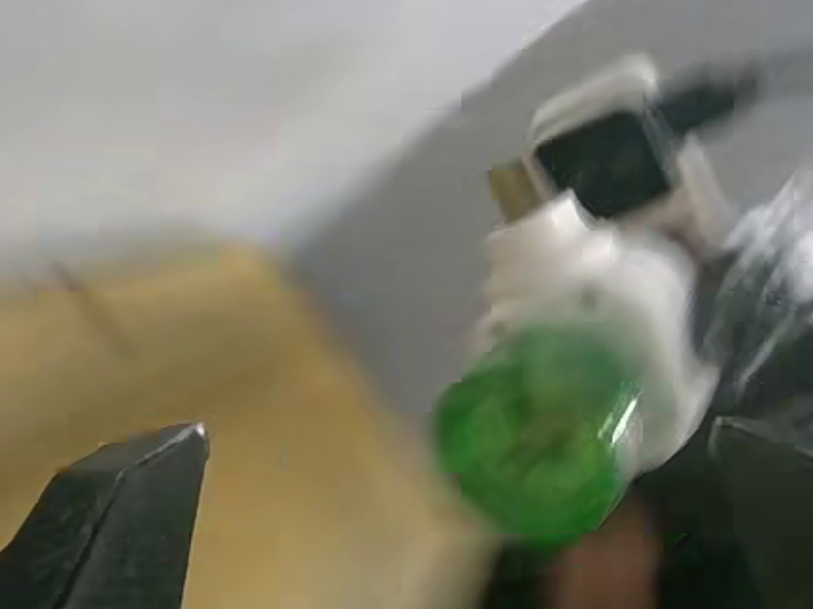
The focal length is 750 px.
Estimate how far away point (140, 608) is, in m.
0.076
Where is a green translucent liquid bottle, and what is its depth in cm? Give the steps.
Location: (537, 430)
Edge pixels: (475, 505), (621, 359)
Apparent span = √((621 - 475)² + (505 - 359)²) = 206 px
Physical span ≈ 4.8 cm
Distance from the camera = focal length · physical span / apparent span = 750 · 4.8 / 206 = 17.5 cm
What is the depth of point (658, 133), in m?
0.237
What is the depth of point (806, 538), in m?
0.080
